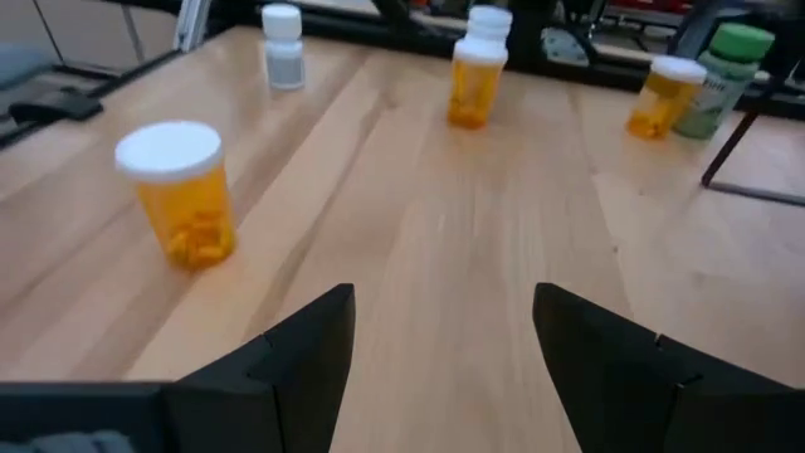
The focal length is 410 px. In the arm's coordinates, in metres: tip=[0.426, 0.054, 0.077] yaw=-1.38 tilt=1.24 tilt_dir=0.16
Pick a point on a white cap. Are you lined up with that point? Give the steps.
White cap: at (169, 152)
Where the gripper would land if lowered straight down: (411, 441)
Error right in the image ≈ -0.116 m
Error up in the image ≈ 0.089 m
Image right, in the arm's axes = (cos(yaw), sin(yaw)) = (cos(-1.38), sin(-1.38)) = (0.190, -0.982)
Image up, in the arm's axes = (-sin(yaw), cos(yaw)) = (0.982, 0.190)
Move = error right × image right + error up × image up = -0.116 × (0.190, -0.982) + 0.089 × (0.982, 0.190) = (0.065, 0.131) m
New position = tip + move = (0.426, 0.054) + (0.065, 0.131) = (0.491, 0.185) m
Length of the move = √(0.065² + 0.131²) = 0.146 m
Lined up (within 0.02 m)? 0.146 ≥ 0.02, so no
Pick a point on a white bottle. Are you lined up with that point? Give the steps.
White bottle: at (283, 67)
Where the gripper would land if lowered straight down: (411, 441)
Error right in the image ≈ -0.122 m
Error up in the image ≈ 0.314 m
Image right, in the arm's axes = (cos(yaw), sin(yaw)) = (cos(-1.38), sin(-1.38)) = (0.190, -0.982)
Image up, in the arm's axes = (-sin(yaw), cos(yaw)) = (0.982, 0.190)
Move = error right × image right + error up × image up = -0.122 × (0.190, -0.982) + 0.314 × (0.982, 0.190) = (0.285, 0.179) m
New position = tip + move = (0.426, 0.054) + (0.285, 0.179) = (0.711, 0.233) m
Length of the move = √(0.285² + 0.179²) = 0.337 m
Lined up (within 0.02 m)? 0.337 ≥ 0.02, so no
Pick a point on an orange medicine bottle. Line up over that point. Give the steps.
Orange medicine bottle: at (479, 50)
Where the gripper would land if lowered straight down: (411, 441)
Error right in the image ≈ 0.051 m
Error up in the image ≈ 0.285 m
Image right, in the arm's axes = (cos(yaw), sin(yaw)) = (cos(-1.38), sin(-1.38)) = (0.190, -0.982)
Image up, in the arm's axes = (-sin(yaw), cos(yaw)) = (0.982, 0.190)
Move = error right × image right + error up × image up = 0.051 × (0.190, -0.982) + 0.285 × (0.982, 0.190) = (0.290, 0.004) m
New position = tip + move = (0.426, 0.054) + (0.290, 0.004) = (0.716, 0.058) m
Length of the move = √(0.290² + 0.004²) = 0.290 m
Lined up before moving (within 0.02 m)? 0.290 ≥ 0.02, so no
